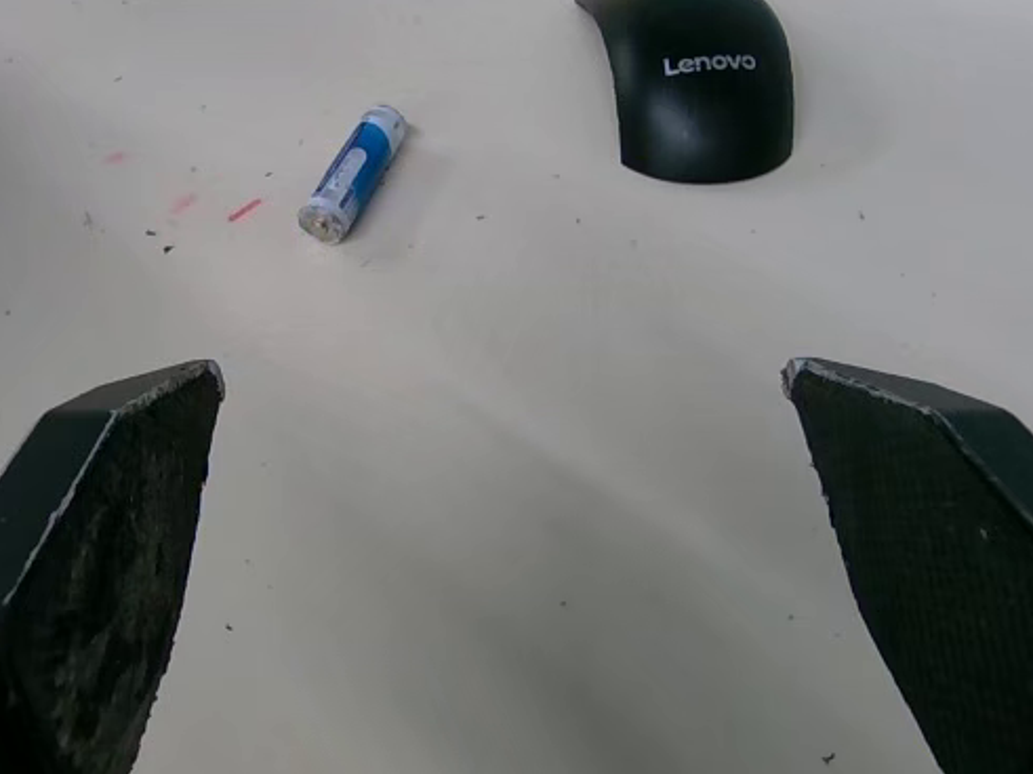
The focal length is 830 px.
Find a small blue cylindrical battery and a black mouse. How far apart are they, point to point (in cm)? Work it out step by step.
Small blue cylindrical battery: at (343, 194), depth ≈ 22.2 cm
Black mouse: at (699, 51), depth ≈ 23.2 cm
Difference in the image plane ≈ 10.8 cm
Depth difference = 23.2 - 22.2 = 1.0 cm
Total distance = sqrt(difference in the image plane^2 + depth difference^2) = sqrt(10.8^2 + 1.0^2) = 10.8 cm
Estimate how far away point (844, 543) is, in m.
0.090
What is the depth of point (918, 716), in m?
0.076
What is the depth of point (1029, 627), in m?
0.062
